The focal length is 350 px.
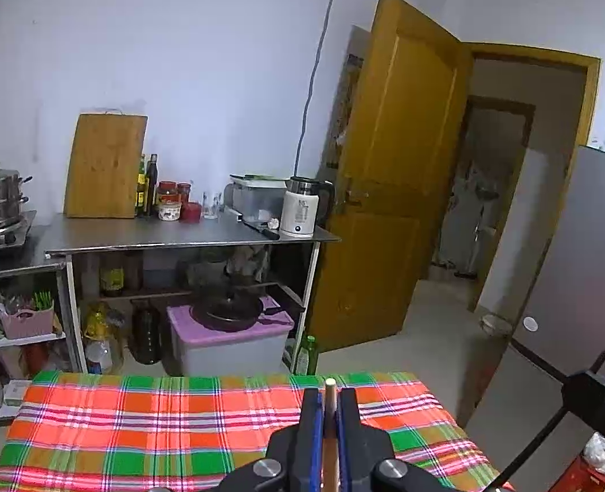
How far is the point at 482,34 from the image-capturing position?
1.71m

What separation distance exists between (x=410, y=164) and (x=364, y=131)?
15.25 inches

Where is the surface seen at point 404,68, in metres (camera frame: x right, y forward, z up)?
(0.477, 1.561, 0.913)

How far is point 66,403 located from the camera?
1.415ft

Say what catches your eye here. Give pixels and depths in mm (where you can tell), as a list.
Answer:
- light wooden chopstick (331,485)
- wooden door (394,181): 1802 mm

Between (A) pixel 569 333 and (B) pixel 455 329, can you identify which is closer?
(A) pixel 569 333

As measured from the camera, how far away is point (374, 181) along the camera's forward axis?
1.72m

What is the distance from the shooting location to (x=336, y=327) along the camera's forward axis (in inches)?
75.28

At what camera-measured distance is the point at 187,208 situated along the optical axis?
1491 mm

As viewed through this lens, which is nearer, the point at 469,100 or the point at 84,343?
the point at 84,343

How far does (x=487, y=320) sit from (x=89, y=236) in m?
2.86

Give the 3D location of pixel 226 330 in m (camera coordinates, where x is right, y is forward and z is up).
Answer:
(-0.320, 1.422, -0.344)

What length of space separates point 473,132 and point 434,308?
6.442ft

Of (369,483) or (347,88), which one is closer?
(369,483)

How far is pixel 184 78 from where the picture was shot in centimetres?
140.9

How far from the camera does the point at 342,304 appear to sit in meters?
1.87

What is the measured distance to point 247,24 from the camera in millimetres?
1444

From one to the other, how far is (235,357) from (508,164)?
125.82 inches
